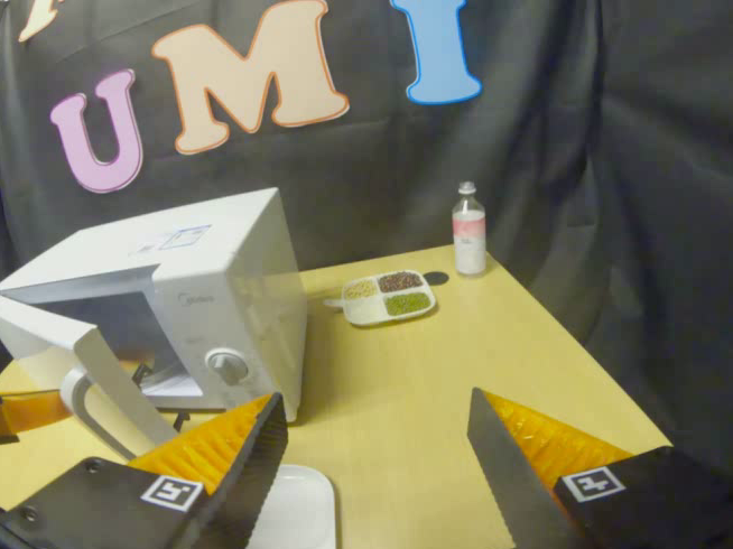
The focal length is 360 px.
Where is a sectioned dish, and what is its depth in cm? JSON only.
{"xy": [388, 298], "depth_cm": 61.8}
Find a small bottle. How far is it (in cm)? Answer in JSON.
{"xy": [469, 230], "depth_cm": 60.2}
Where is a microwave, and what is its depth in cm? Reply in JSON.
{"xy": [213, 264], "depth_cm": 28.7}
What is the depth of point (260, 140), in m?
0.644
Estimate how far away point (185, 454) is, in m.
0.085
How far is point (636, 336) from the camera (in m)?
0.691
